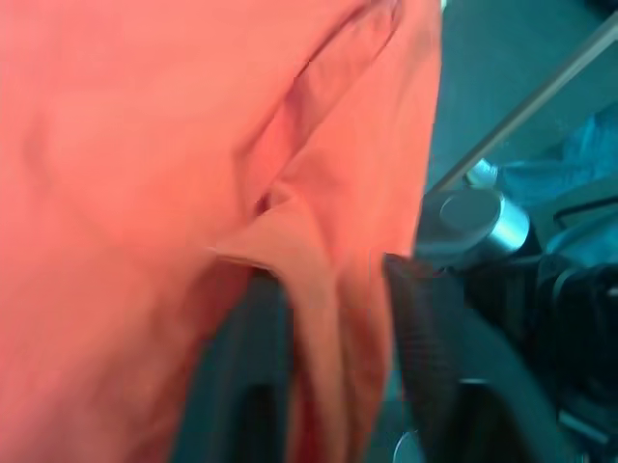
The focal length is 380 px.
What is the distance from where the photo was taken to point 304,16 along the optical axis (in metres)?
0.16

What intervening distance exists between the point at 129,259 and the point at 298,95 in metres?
0.09

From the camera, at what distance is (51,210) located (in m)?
0.10

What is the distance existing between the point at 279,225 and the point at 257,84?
69 mm

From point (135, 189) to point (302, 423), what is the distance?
0.08 meters

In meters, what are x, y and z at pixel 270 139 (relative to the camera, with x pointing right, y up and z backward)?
(-0.014, 0.033, -0.135)

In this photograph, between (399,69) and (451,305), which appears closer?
(451,305)

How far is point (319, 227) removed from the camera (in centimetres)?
10.5

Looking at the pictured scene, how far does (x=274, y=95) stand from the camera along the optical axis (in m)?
0.14

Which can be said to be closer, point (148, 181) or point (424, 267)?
point (424, 267)

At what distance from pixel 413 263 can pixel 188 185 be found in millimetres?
69

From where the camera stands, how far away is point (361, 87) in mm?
143

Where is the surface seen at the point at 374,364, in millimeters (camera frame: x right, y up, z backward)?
(15, -31, -90)

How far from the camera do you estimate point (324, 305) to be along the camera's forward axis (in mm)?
88

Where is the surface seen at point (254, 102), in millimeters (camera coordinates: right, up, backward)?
(-20, 46, -135)

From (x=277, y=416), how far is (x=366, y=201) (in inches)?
2.77

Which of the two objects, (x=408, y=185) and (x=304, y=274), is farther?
(x=408, y=185)

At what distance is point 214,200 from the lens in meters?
0.12

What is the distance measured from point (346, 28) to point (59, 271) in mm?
140

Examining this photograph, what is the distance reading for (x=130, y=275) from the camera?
3.89 inches

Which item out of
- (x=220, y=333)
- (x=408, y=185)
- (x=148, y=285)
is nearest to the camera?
(x=220, y=333)

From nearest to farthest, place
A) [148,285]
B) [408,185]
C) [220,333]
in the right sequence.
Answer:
[220,333] < [148,285] < [408,185]

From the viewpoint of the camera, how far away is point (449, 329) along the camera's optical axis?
0.233 feet
